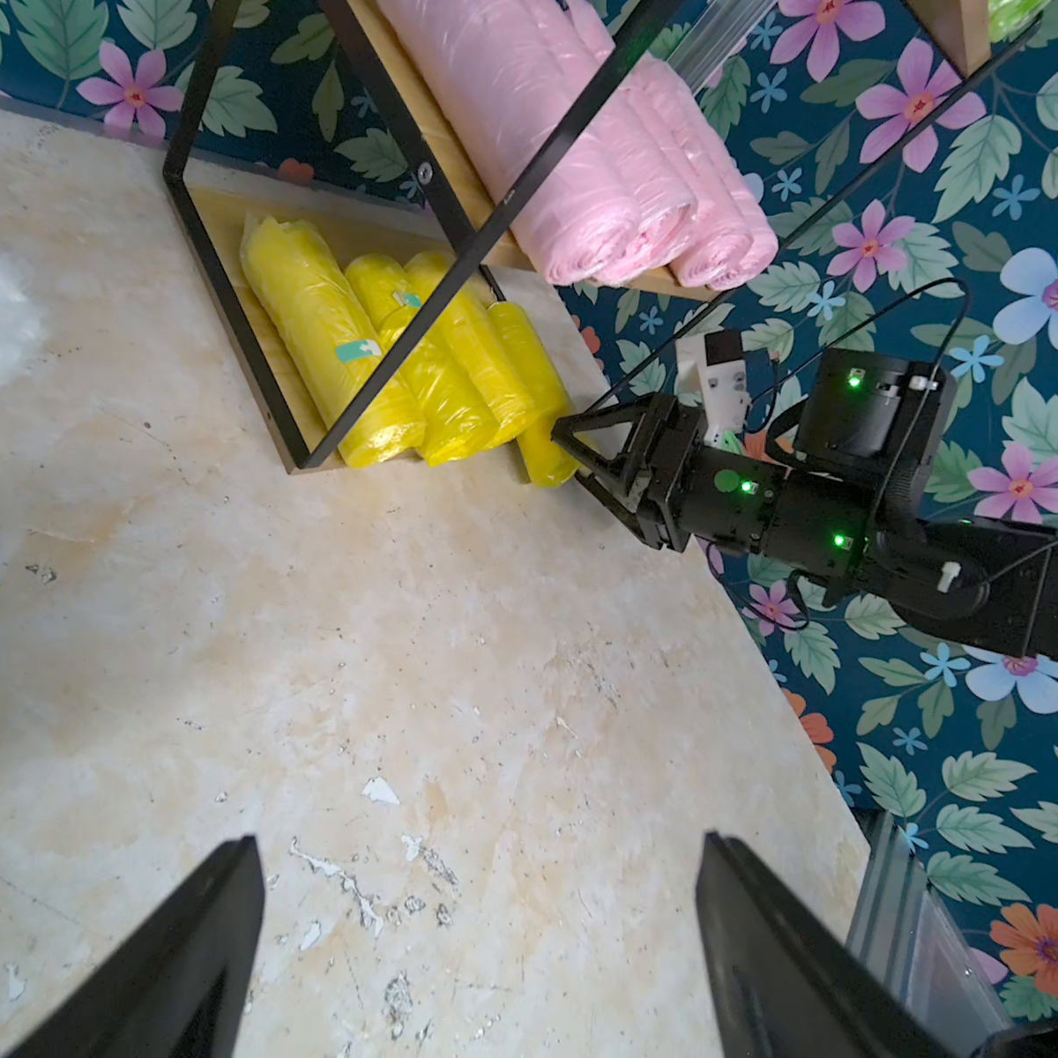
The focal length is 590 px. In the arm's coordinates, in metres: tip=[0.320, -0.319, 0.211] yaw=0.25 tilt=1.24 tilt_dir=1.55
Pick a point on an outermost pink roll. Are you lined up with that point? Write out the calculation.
Outermost pink roll: at (476, 46)
Spot straight below the gripper: (168, 966)
Gap right in the image ≈ -0.026 m, ignoring height (the point only appears right of the landing spot because of the viewpoint)
Gap up in the image ≈ 0.266 m
Image right, in the arm's axes = (cos(yaw), sin(yaw)) = (cos(0.25), sin(0.25)) = (0.969, 0.247)
Image up, in the arm's axes = (-sin(yaw), cos(yaw)) = (-0.247, 0.969)
Move = gap right × image right + gap up × image up = -0.026 × (0.969, 0.247) + 0.266 × (-0.247, 0.969) = (-0.091, 0.251) m
New position = tip + move = (0.320, -0.319) + (-0.091, 0.251) = (0.229, -0.068) m
Length of the move = √((-0.091)² + 0.251²) = 0.267 m
Lined up (within 0.02 m)? 0.267 ≥ 0.02, so no
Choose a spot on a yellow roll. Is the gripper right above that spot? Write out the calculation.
Yellow roll: at (294, 277)
Spot straight below the gripper: (168, 966)
Gap right in the image ≈ -0.045 m, ignoring height (the point only appears right of the landing spot because of the viewpoint)
Gap up in the image ≈ 0.306 m
Image right, in the arm's axes = (cos(yaw), sin(yaw)) = (cos(0.25), sin(0.25)) = (0.969, 0.247)
Image up, in the arm's axes = (-sin(yaw), cos(yaw)) = (-0.247, 0.969)
Move = gap right × image right + gap up × image up = -0.045 × (0.969, 0.247) + 0.306 × (-0.247, 0.969) = (-0.119, 0.285) m
New position = tip + move = (0.320, -0.319) + (-0.119, 0.285) = (0.201, -0.034) m
Length of the move = √((-0.119)² + 0.285²) = 0.309 m
Lined up (within 0.02 m)? 0.309 ≥ 0.02, so no
